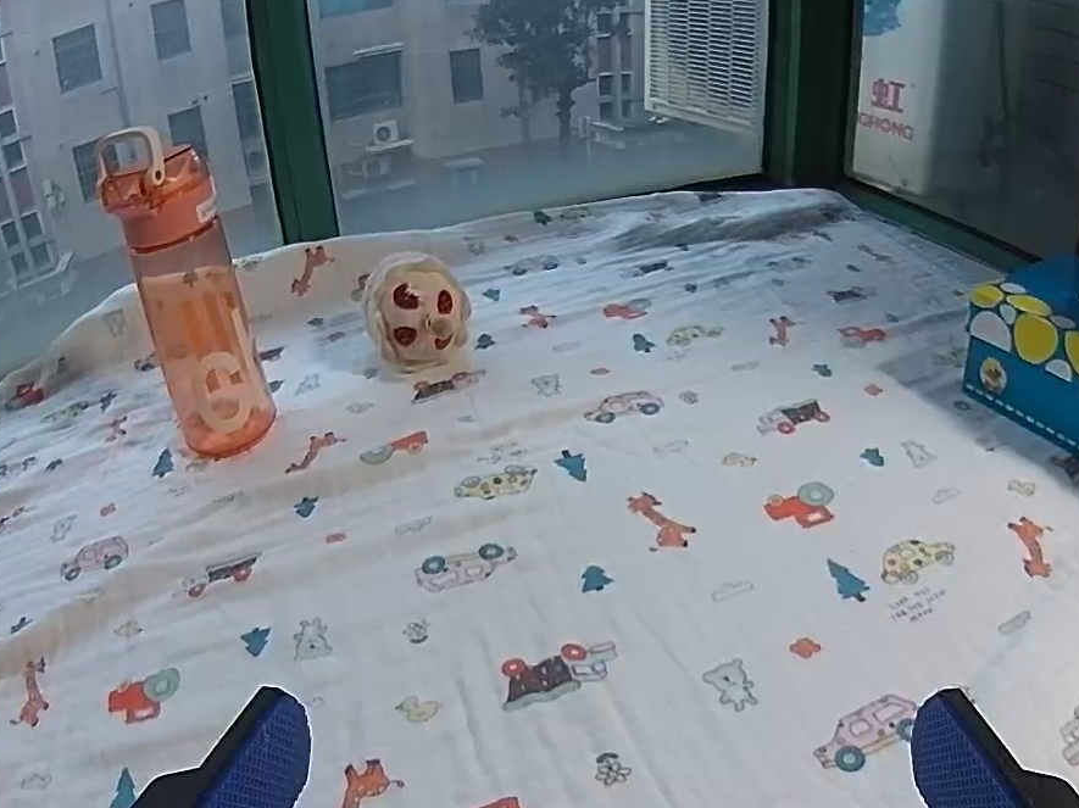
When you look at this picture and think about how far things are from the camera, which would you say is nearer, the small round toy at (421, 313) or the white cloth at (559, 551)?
The white cloth.
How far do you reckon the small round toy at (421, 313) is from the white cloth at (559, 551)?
About 23.1 centimeters.
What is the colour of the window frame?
The window frame is dark green.
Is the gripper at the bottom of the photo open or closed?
The gripper is open.
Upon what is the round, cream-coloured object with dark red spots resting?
A patterned cloth
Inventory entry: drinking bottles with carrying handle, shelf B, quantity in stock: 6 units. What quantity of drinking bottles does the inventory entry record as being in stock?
6 units
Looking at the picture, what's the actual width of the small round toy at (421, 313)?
About 8.1 centimeters.
